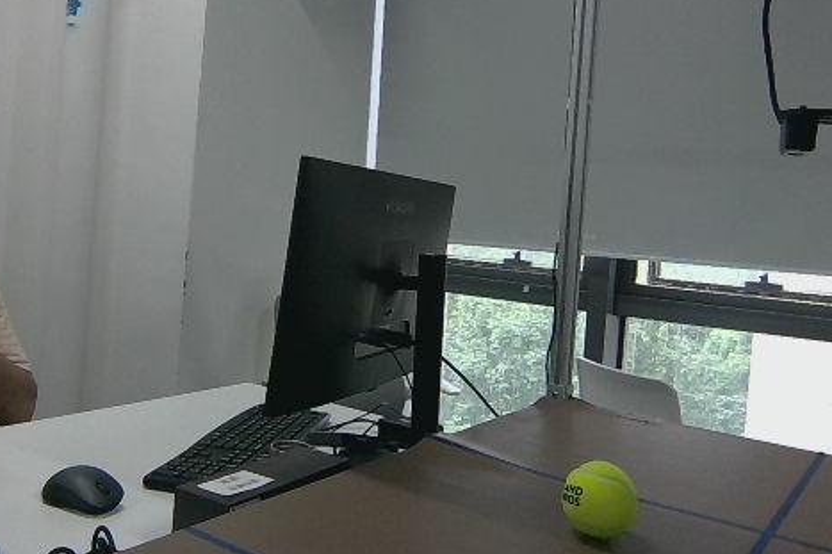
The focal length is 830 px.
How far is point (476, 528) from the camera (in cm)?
76.7
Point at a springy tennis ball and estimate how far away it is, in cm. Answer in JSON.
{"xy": [599, 492], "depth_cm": 75.3}
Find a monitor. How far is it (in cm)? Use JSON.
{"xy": [366, 264], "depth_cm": 113.8}
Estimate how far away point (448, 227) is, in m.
1.404
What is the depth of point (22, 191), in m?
2.543
